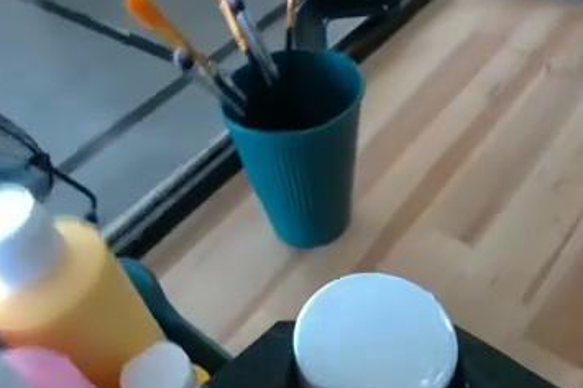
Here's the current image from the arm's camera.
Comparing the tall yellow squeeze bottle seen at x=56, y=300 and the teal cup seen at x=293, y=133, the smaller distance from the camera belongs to the tall yellow squeeze bottle.
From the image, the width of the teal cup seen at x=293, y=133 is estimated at 6.8 cm.
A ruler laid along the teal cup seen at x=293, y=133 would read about 11.7 cm.
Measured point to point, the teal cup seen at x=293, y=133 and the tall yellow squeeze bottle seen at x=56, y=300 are 14.1 cm apart.
